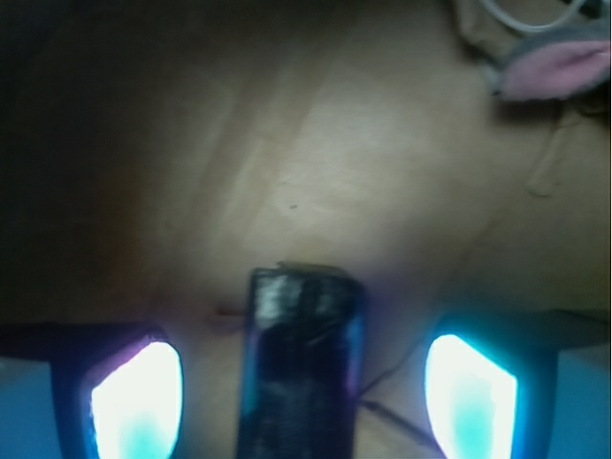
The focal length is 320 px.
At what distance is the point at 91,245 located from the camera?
0.287 ft

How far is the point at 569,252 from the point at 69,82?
13.0 cm

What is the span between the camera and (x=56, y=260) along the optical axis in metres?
0.080

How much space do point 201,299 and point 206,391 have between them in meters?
0.033

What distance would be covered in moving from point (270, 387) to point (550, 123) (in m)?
0.096

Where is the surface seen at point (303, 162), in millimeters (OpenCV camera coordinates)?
(4, -22, 96)

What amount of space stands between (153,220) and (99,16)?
56 millimetres

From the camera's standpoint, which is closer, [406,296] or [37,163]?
[37,163]

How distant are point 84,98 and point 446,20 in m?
0.095

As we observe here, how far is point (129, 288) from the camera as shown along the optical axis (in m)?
0.102

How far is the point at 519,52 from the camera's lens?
0.201 feet

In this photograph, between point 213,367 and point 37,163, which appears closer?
point 37,163

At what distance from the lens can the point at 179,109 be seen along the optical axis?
3.56 inches

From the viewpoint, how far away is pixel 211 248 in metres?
0.104

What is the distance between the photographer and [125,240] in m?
0.096

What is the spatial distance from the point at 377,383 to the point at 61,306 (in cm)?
9.4

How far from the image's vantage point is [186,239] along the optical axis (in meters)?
0.104

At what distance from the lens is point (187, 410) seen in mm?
112

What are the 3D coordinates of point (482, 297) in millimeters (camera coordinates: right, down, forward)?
(53, 18, 85)

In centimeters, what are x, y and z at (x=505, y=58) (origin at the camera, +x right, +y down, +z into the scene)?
(4.8, -3.9, 6.5)

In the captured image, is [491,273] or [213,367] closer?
[491,273]
